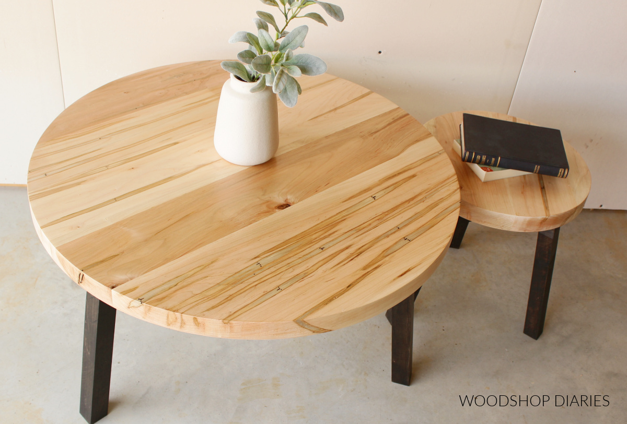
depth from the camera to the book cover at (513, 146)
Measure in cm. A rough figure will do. 152cm
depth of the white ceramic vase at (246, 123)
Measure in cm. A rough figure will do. 129cm
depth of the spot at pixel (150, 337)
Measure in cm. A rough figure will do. 166cm
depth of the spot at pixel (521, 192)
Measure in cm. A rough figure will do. 149cm
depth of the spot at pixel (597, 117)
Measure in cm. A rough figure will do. 196cm
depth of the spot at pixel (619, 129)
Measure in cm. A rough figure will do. 198cm
